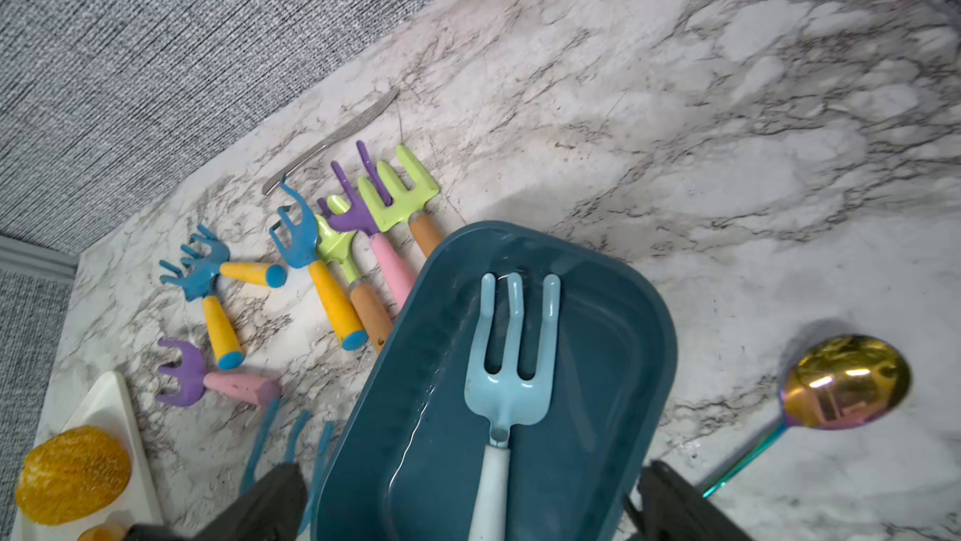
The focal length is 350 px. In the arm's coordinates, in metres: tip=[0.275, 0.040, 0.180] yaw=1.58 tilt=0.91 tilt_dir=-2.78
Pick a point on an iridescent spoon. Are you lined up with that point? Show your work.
Iridescent spoon: at (847, 384)
Going straight down, the gripper lands at: (572, 457)
Gap right in the image ≈ 0.141 m
Gap up in the image ≈ 0.036 m
Image right, in the arm's axes = (cos(yaw), sin(yaw)) = (cos(1.58), sin(1.58)) = (-0.009, 1.000)
Image up, in the arm's axes = (-sin(yaw), cos(yaw)) = (-1.000, -0.009)
Move = gap right × image right + gap up × image up = 0.141 × (-0.009, 1.000) + 0.036 × (-1.000, -0.009) = (-0.037, 0.141) m
New position = tip + move = (0.275, 0.040) + (-0.037, 0.141) = (0.238, 0.181) m
Length of the move = √((-0.037)² + 0.141²) = 0.146 m
Lined up (within 0.02 m)? 0.146 ≥ 0.02, so no
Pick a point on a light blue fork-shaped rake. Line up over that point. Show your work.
Light blue fork-shaped rake: at (511, 373)
Going straight down, the gripper lands at: (572, 457)
Gap right in the image ≈ -0.038 m
Gap up in the image ≈ 0.051 m
Image right, in the arm's axes = (cos(yaw), sin(yaw)) = (cos(1.58), sin(1.58)) = (-0.009, 1.000)
Image up, in the arm's axes = (-sin(yaw), cos(yaw)) = (-1.000, -0.009)
Move = gap right × image right + gap up × image up = -0.038 × (-0.009, 1.000) + 0.051 × (-1.000, -0.009) = (-0.051, -0.038) m
New position = tip + move = (0.275, 0.040) + (-0.051, -0.038) = (0.224, 0.002) m
Length of the move = √((-0.051)² + (-0.038)²) = 0.064 m
Lined up before the move (within 0.02 m)? 0.064 ≥ 0.02, so no
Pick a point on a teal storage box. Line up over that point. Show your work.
Teal storage box: at (605, 361)
Going straight down, the gripper lands at: (572, 457)
Gap right in the image ≈ 0.029 m
Gap up in the image ≈ 0.058 m
Image right, in the arm's axes = (cos(yaw), sin(yaw)) = (cos(1.58), sin(1.58)) = (-0.009, 1.000)
Image up, in the arm's axes = (-sin(yaw), cos(yaw)) = (-1.000, -0.009)
Move = gap right × image right + gap up × image up = 0.029 × (-0.009, 1.000) + 0.058 × (-1.000, -0.009) = (-0.058, 0.028) m
New position = tip + move = (0.275, 0.040) + (-0.058, 0.028) = (0.217, 0.068) m
Length of the move = √((-0.058)² + 0.028²) = 0.064 m
Lined up before the move (within 0.02 m)? 0.064 ≥ 0.02, so no
